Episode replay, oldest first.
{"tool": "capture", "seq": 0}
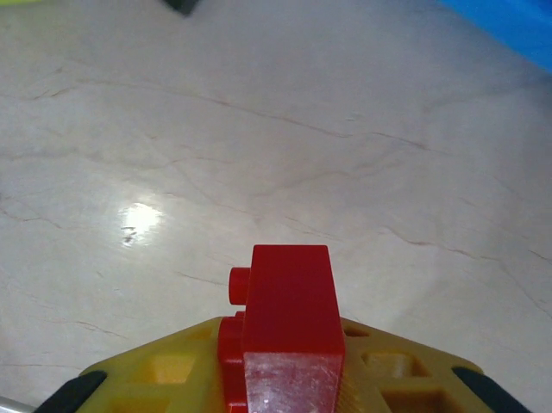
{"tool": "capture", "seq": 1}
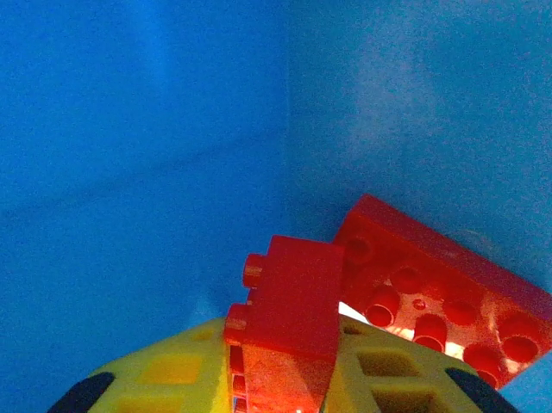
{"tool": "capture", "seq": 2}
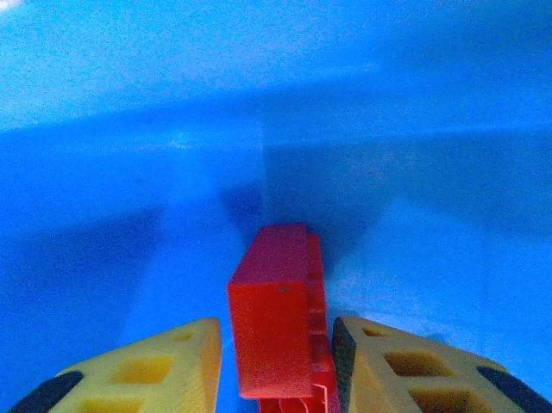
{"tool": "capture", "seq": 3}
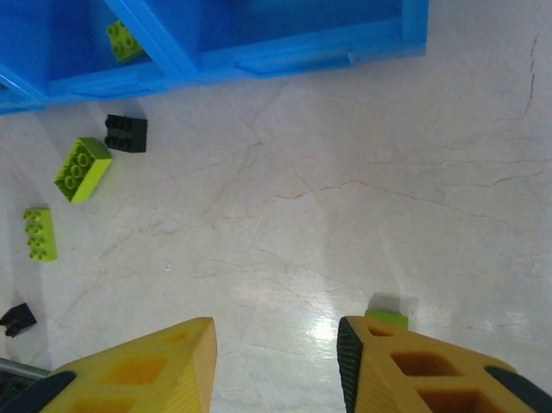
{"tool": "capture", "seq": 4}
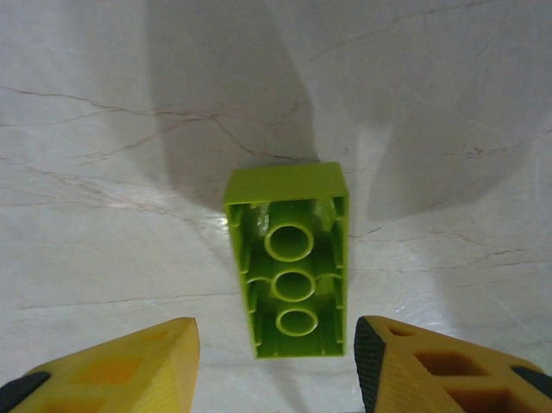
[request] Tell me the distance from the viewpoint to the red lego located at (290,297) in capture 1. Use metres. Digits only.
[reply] 0.072
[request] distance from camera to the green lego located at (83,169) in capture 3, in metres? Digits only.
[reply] 0.336
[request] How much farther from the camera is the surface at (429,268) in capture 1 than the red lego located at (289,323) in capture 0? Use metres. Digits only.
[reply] 0.024
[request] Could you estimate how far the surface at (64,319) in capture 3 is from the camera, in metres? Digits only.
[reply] 0.422
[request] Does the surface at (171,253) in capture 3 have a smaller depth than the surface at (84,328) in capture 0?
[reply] Nope
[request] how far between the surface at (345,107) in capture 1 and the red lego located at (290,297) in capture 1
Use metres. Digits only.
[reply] 0.065
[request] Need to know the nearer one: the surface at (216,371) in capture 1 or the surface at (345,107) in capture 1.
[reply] surface at (216,371) in capture 1
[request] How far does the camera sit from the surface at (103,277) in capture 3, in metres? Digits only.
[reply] 0.380
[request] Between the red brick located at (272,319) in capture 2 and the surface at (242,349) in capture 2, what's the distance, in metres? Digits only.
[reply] 0.011
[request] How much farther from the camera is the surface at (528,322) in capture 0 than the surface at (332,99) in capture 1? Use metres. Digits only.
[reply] 0.094
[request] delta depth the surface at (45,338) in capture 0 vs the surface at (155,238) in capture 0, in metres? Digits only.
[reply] 0.031
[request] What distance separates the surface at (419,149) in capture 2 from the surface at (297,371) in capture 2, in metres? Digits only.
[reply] 0.082
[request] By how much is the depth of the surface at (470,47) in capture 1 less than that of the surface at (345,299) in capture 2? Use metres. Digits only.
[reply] 0.050
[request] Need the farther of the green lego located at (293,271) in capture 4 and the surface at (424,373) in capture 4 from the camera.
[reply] green lego located at (293,271) in capture 4
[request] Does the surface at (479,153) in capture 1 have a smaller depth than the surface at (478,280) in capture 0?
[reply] Yep
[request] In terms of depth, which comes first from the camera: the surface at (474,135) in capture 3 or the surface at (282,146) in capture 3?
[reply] surface at (474,135) in capture 3
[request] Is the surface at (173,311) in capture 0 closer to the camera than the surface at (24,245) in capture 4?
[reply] Nope
